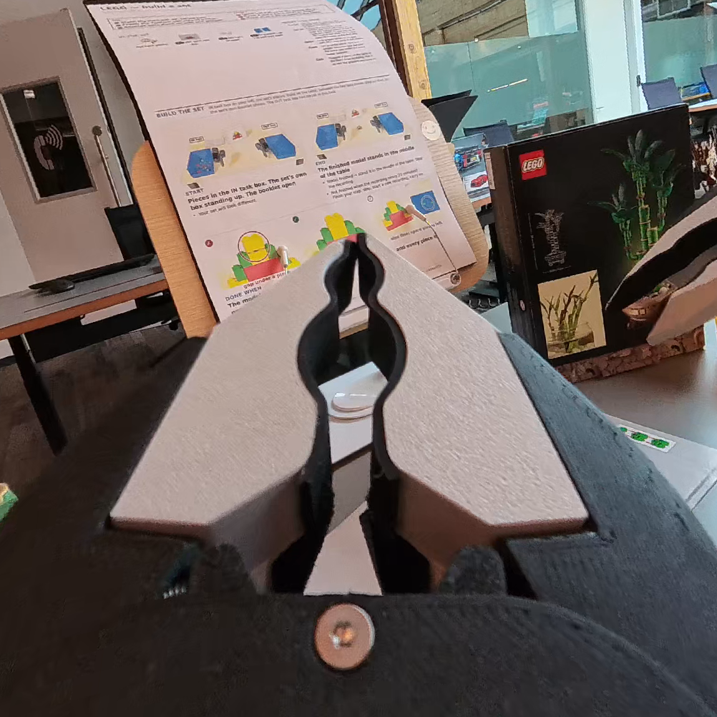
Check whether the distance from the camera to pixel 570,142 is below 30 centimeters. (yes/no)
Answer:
No.
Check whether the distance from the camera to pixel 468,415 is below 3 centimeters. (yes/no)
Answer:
No.
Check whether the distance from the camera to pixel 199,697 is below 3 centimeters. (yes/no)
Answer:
No.
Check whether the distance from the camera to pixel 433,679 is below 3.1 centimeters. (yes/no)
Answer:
No.
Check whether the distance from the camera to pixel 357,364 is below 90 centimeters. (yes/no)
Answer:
No.
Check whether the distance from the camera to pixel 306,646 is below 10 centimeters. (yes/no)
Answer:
Yes.
